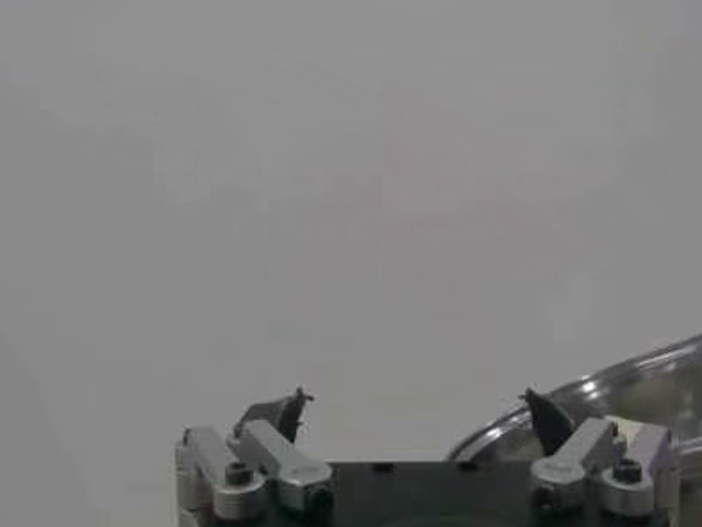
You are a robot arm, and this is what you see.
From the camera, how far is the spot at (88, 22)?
695 mm
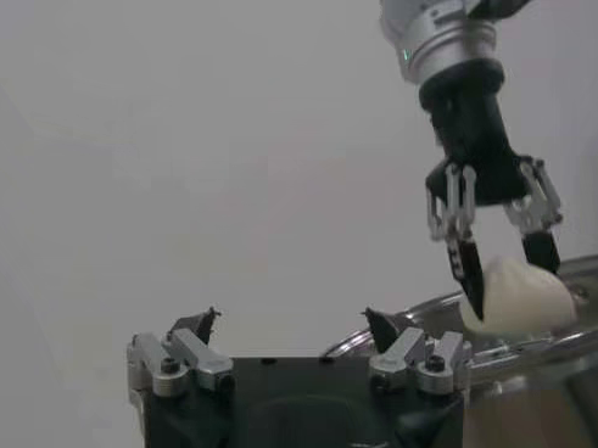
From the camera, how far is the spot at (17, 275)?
584 mm
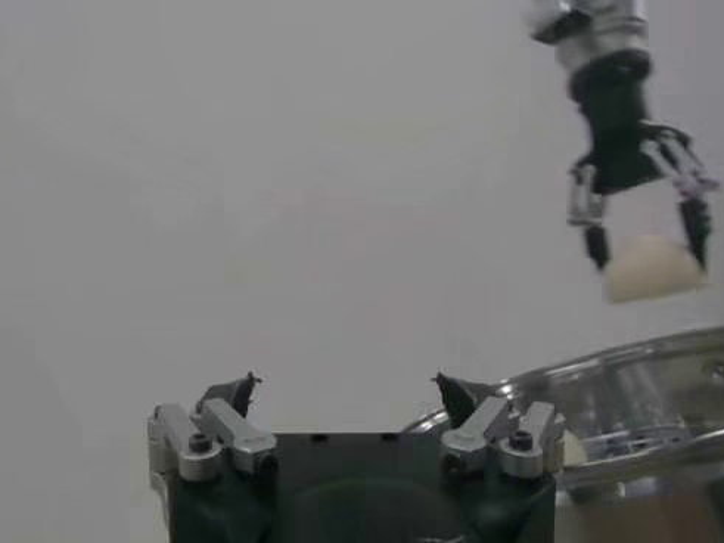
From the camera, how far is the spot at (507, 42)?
797 mm
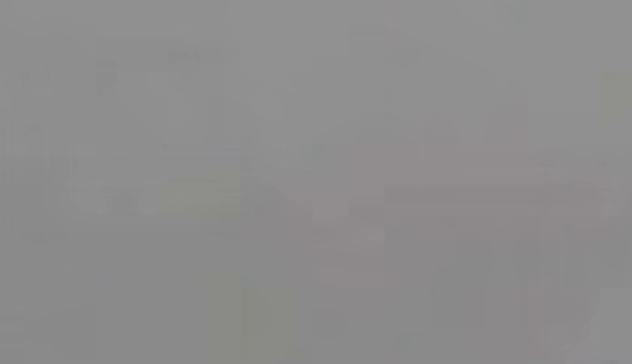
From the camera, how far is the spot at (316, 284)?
661 mm
